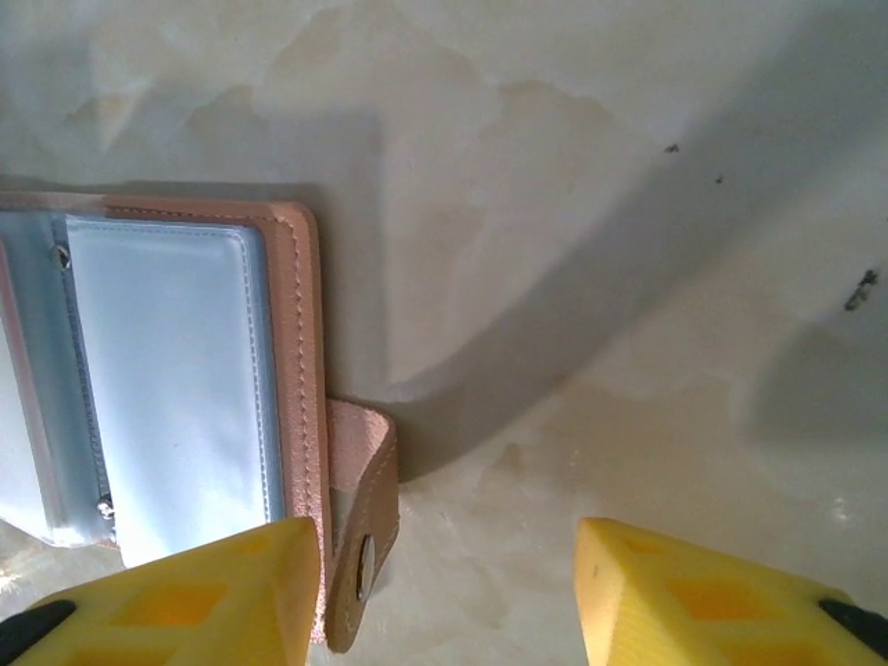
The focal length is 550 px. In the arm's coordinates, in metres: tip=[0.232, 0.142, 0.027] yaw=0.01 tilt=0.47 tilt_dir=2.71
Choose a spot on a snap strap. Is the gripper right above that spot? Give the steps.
Snap strap: pixel (358, 534)
Spot straight below the gripper: (487, 491)
Gap right in the image ≈ -0.014 m
Gap up in the image ≈ 0.002 m
Image right, in the arm's axes = (cos(yaw), sin(yaw)) = (cos(0.01), sin(0.01)) = (1.000, 0.010)
Image up, in the arm's axes = (-sin(yaw), cos(yaw)) = (-0.010, 1.000)
Move = gap right × image right + gap up × image up = -0.014 × (1.000, 0.010) + 0.002 × (-0.010, 1.000) = (-0.014, 0.002) m
New position = tip + move = (0.232, 0.142) + (-0.014, 0.002) = (0.218, 0.144) m
Distance to move = √((-0.014)² + 0.002²) = 0.014 m
Lined up (within 0.02 m)? 0.014 < 0.02, so yes
